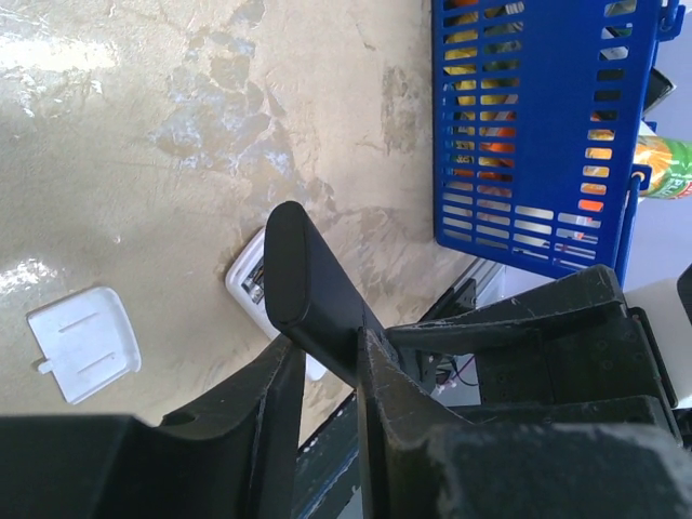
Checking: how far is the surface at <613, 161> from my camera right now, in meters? 0.367 meters
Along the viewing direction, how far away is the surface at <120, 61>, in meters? 0.191 meters
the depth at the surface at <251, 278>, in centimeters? 26.2 centimeters
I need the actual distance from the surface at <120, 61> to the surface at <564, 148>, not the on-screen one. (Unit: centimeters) 36.6 centimeters
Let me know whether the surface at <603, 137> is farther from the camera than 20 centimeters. Yes
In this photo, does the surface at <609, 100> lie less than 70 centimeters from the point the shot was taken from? Yes
